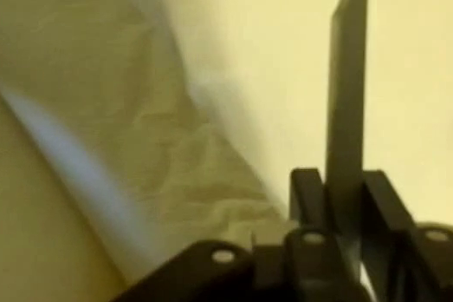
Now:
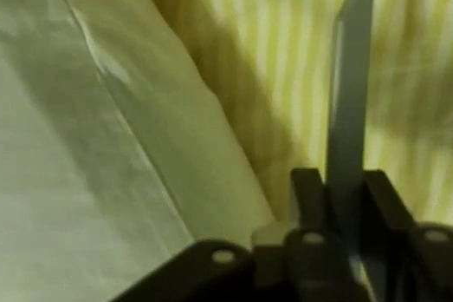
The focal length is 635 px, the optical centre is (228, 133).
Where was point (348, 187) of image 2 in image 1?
on the gripper
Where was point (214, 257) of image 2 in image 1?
on the gripper
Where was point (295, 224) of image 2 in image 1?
on the gripper
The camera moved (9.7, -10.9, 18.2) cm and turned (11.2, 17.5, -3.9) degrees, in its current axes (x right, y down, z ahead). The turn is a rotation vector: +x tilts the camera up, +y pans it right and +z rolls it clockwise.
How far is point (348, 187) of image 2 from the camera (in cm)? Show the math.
Same point in image 1: it moves with the camera, so can't triangulate
Depth ~ 16.3 cm
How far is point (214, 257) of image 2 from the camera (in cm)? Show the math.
Same point in image 1: it moves with the camera, so can't triangulate
Depth ~ 11.9 cm
